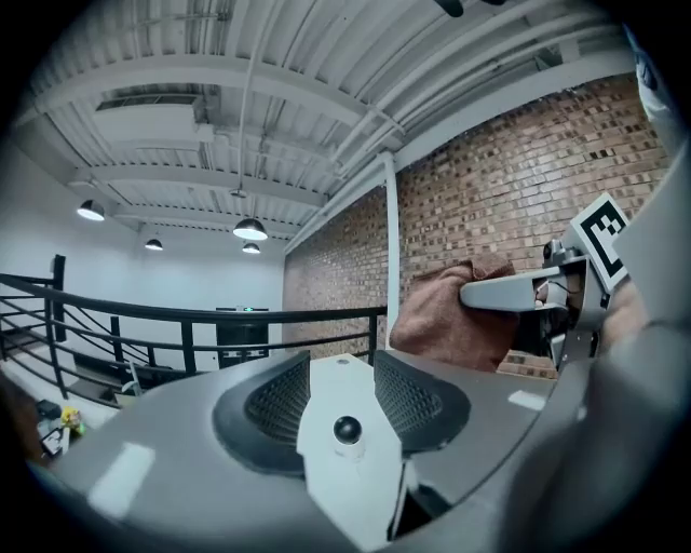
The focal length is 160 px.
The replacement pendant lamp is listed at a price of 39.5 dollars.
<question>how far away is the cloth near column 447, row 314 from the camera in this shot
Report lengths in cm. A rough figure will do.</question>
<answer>16</answer>
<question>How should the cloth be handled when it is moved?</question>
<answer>Grip a fold of the fabric firmly and lift it slowly so that it does not slip or snag.</answer>
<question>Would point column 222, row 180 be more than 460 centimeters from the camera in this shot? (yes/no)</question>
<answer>No.</answer>
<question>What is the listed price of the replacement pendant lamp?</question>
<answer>39.5 dollars</answer>
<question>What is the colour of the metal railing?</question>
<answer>Black</answer>
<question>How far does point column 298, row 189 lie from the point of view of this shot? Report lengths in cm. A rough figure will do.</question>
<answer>276</answer>
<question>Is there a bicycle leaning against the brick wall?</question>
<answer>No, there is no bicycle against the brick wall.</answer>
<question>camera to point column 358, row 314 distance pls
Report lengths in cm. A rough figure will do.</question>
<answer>134</answer>
